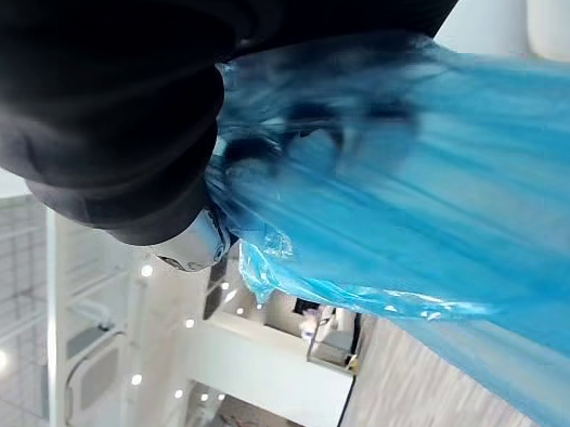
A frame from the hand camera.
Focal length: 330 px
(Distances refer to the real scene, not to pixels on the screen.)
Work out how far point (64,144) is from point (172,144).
2.0cm

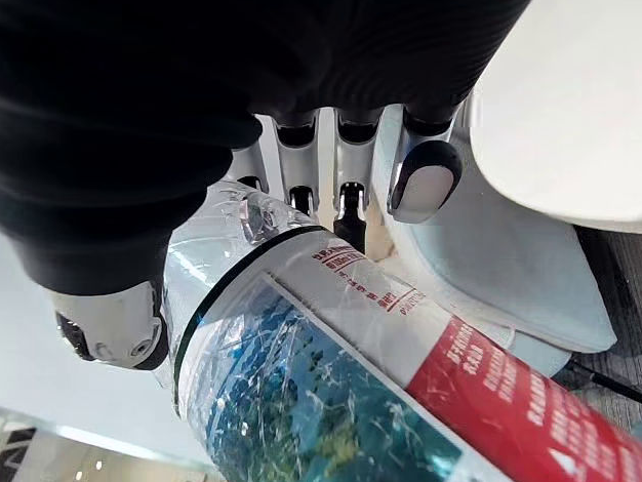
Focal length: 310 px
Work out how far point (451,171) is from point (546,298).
54.0cm

